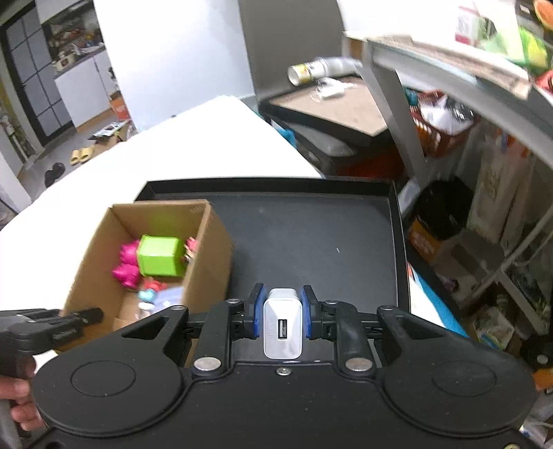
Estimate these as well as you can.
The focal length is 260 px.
In terms of distance to the camera, between the surface at [113, 382] and the surface at [339, 144] the larger belongs to the surface at [339, 144].
Looking at the surface at [265, 131] and the surface at [174, 87], the one further back is the surface at [174, 87].
Between the surface at [174, 87] and the surface at [265, 131], the distance is 125.2 cm.
